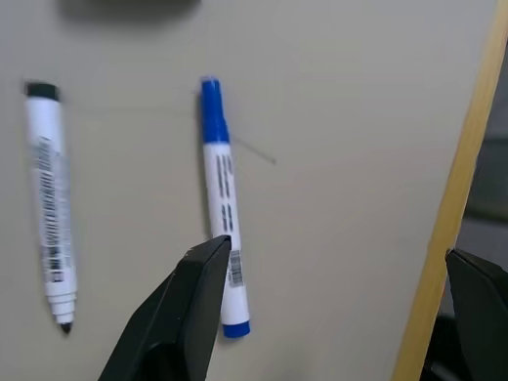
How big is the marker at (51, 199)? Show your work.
Real size ≈ 12.1 cm
Opposite edges: (40, 82), (65, 333)
Size in the image = √((65 - 40)² + (333 - 82)²) = 252 px
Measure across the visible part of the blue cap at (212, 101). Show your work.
Real size ≈ 3.3 cm
Opposite edges: (210, 77), (216, 142)
Size in the image = √((216 - 210)² + (142 - 77)²) = 65 px
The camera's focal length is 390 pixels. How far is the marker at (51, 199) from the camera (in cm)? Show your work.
Distance from the camera = focal length × real size / size in the image = 390 × 12.1 / 252 = 18.7 cm
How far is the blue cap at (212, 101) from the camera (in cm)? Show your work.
Distance from the camera = focal length × real size / size in the image = 390 × 3.3 / 65 = 19.8 cm
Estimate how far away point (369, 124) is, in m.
0.222
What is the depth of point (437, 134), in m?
0.231
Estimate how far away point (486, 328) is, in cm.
9.6
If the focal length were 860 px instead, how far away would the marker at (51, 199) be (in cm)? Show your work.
Distance from the camera = focal length × real size / size in the image = 860 × 12.1 / 252 = 41.3 cm
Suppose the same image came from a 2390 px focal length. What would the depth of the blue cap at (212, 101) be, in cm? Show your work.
Distance from the camera = focal length × real size / size in the image = 2390 × 3.3 / 65 = 121.3 cm
